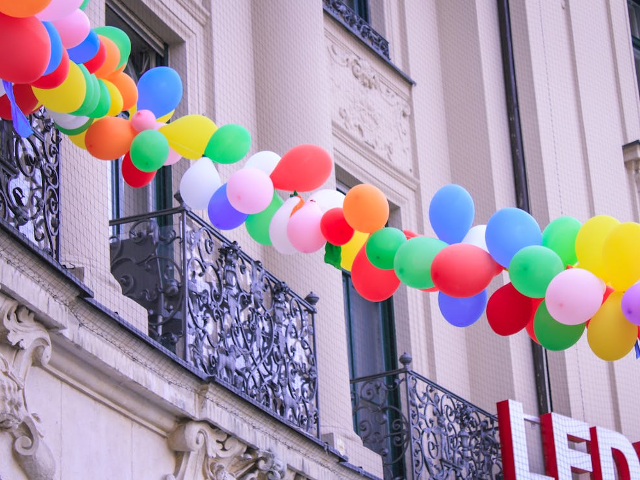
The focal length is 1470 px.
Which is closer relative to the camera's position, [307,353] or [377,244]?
[377,244]

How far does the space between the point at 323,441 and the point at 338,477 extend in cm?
26

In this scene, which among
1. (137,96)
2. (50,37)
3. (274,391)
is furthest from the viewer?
(274,391)

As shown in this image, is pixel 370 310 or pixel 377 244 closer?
pixel 377 244

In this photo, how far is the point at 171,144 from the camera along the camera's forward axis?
6967mm

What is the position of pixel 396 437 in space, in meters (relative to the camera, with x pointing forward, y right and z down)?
(11.63, 0.60, 1.56)

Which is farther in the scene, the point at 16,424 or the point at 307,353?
the point at 307,353

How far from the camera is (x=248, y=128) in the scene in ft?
35.8

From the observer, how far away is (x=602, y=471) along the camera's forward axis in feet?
40.8

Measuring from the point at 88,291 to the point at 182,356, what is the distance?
124cm

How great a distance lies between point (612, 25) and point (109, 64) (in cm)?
1042

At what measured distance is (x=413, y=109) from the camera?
1337 cm

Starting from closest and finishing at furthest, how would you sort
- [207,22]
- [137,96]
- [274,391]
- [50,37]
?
[50,37], [137,96], [274,391], [207,22]

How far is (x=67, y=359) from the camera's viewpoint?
7.06 metres

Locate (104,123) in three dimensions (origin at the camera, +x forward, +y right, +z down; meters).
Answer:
(6.79, -0.99, -0.54)

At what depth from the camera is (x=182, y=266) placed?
8.40m

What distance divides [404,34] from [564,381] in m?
3.51

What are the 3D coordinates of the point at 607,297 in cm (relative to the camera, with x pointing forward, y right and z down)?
(631, 124, 25)

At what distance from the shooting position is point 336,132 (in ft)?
39.9

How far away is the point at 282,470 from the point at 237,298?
106 cm

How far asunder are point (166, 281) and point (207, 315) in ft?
1.38

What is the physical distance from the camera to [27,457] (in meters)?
6.63

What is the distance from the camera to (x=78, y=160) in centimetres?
819
